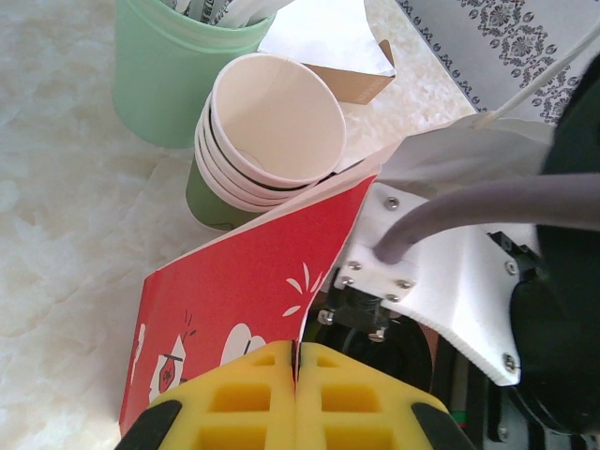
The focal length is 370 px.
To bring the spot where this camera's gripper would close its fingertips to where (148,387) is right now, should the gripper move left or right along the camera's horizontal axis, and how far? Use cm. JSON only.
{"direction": "left", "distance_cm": 8.5}

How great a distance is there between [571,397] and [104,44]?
426 mm

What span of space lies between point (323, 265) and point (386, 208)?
0.037 m

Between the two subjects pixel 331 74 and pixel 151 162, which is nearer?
pixel 151 162

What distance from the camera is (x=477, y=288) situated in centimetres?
12.7

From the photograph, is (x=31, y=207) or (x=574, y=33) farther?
(x=574, y=33)

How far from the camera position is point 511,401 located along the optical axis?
0.413 ft

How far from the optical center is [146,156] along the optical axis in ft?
1.115

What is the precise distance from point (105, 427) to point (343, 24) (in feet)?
1.584

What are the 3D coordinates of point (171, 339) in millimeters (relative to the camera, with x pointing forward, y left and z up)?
(192, 64, -58)

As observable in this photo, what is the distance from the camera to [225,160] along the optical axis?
0.708ft

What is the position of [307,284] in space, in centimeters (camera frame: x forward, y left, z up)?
(11.1, -0.4, -1.7)

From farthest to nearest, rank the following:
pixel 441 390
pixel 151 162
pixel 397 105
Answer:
1. pixel 397 105
2. pixel 151 162
3. pixel 441 390

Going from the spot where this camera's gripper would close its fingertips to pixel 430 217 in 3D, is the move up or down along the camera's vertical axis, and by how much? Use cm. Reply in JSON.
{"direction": "up", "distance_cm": 3.7}

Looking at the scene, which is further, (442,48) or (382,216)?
(442,48)

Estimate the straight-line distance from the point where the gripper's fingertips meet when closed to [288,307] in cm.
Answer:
2.2

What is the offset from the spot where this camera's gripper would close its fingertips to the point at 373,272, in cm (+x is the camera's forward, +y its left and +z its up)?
(1.9, -2.4, 2.1)

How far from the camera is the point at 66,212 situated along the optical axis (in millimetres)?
298

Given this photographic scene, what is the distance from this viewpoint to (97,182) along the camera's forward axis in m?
0.315

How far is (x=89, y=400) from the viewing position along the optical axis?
0.884 ft

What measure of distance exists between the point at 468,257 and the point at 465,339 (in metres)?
0.029

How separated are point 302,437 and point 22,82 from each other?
1.240 feet

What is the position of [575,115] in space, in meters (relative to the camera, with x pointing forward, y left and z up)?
(0.063, -0.048, 0.019)

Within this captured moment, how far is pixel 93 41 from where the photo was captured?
1.140 ft

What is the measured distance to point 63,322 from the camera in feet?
0.906

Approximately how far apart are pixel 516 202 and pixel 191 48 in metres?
0.229

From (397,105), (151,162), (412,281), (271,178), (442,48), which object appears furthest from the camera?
(442,48)
